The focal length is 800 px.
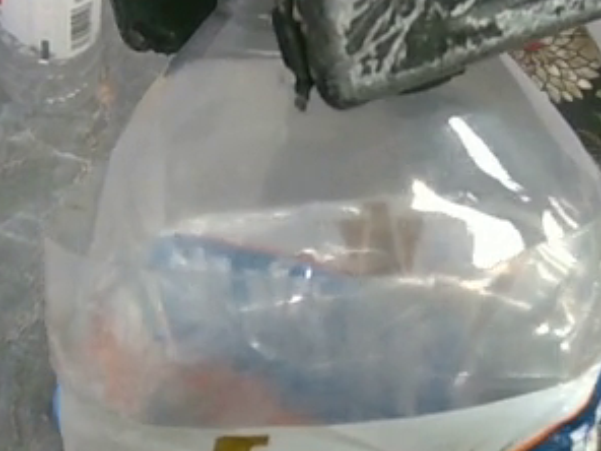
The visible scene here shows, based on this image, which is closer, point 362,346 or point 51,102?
point 362,346

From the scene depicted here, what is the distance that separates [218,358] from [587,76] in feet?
2.25

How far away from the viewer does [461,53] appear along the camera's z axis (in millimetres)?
69

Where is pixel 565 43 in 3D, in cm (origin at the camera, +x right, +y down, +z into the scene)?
(23.7, -16.2, 70.8)

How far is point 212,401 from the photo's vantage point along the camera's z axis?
0.07 meters

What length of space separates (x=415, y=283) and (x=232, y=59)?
2.8cm

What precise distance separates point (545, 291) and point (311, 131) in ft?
0.09

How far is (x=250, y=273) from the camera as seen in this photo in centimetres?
7.3

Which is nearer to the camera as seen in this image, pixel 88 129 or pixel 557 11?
pixel 557 11

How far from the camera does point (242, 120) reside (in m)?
0.08

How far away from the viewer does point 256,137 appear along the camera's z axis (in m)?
0.08

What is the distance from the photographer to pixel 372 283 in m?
0.07

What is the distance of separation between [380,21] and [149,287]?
0.03m

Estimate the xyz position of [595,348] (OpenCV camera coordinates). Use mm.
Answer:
(30, 12, 78)

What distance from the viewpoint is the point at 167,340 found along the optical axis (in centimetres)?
7.4

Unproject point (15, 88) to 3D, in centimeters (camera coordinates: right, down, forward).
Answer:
(-18.1, -8.6, 53.2)

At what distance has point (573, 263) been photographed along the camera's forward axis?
3.07 inches

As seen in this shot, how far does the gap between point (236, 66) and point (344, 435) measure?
3.7cm

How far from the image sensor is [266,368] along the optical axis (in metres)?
0.07

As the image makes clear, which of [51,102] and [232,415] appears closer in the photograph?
[232,415]
